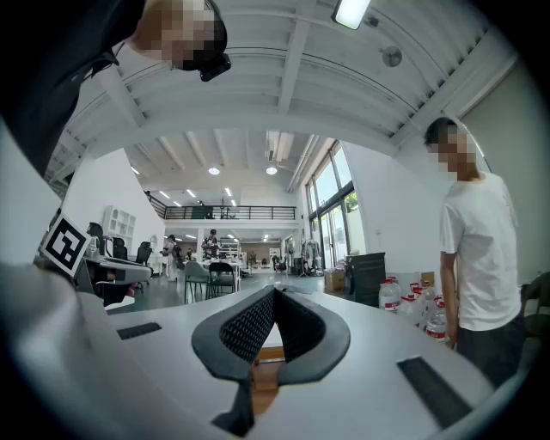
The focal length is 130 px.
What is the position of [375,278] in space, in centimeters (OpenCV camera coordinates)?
(135.0, 76.8, 142.5)

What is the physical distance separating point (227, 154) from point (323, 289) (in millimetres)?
6519

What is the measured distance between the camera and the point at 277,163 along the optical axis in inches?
237.59

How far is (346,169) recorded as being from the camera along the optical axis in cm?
340.8

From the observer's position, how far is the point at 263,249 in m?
6.971

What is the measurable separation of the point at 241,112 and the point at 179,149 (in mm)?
5957

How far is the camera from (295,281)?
158.81 inches

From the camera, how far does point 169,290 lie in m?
2.312

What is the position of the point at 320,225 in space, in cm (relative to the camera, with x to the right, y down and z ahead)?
(174.2, 16.3, 492.0)

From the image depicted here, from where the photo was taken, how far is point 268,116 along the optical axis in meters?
1.180

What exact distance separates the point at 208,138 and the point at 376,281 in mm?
6880

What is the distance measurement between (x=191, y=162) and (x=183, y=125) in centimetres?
613.3

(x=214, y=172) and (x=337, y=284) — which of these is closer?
(x=337, y=284)

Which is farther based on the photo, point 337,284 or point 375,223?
point 337,284

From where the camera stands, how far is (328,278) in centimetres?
272.1

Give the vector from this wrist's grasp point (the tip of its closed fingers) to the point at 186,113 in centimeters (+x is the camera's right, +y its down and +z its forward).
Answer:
(-102.1, -131.3, 95.7)

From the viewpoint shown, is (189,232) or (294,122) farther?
(189,232)

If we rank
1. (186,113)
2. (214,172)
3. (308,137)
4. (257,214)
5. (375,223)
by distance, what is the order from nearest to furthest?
(186,113), (375,223), (308,137), (214,172), (257,214)

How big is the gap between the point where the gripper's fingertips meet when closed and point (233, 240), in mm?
6917

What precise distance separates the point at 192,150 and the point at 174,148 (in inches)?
36.86

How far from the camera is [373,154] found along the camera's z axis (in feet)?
6.691

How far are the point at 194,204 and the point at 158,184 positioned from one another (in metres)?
2.579

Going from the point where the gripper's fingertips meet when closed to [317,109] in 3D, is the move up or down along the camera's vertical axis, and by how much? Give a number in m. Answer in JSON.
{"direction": "up", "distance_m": 1.449}

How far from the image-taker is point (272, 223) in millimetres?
6582

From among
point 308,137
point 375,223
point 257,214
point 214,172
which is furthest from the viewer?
point 257,214

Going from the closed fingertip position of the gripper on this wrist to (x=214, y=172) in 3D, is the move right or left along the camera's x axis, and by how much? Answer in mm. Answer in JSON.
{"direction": "left", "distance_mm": 2811}

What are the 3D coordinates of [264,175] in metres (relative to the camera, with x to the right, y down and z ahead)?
(-0.638, -2.571, 7.037)
